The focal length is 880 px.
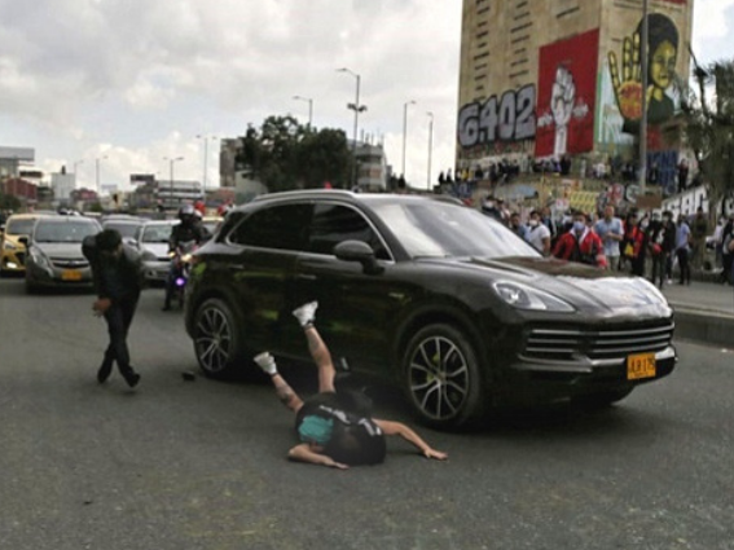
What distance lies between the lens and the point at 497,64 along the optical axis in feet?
181

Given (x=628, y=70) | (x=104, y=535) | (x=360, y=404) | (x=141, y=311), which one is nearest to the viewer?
(x=104, y=535)

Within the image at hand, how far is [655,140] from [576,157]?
4.27 m

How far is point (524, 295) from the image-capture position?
5751mm

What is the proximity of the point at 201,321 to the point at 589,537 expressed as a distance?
15.5ft

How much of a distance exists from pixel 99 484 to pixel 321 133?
70.6m

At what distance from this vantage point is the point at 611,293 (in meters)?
5.97

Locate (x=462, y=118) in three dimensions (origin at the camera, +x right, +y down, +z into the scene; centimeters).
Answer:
(640, -1051, 5947)

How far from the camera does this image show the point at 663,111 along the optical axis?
4625 cm

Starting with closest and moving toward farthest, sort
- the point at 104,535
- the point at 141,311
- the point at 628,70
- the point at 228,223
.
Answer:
the point at 104,535 → the point at 228,223 → the point at 141,311 → the point at 628,70

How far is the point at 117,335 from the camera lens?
7.37 meters

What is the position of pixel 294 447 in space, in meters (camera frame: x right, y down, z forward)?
(-0.46, 1.09, 5.55)

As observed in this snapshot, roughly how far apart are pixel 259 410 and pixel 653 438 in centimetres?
280

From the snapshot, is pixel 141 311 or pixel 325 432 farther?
pixel 141 311

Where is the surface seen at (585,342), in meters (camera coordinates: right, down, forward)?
(1.39, 0.43, 5.68)

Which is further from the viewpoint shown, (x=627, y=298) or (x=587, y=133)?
(x=587, y=133)

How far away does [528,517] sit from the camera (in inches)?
174

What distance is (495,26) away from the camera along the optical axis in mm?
55465

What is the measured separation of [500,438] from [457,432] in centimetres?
28

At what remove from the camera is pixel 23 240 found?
19094mm

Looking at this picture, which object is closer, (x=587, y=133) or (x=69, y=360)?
(x=69, y=360)

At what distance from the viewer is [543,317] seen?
5647 millimetres

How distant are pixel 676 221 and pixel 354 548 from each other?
20429mm
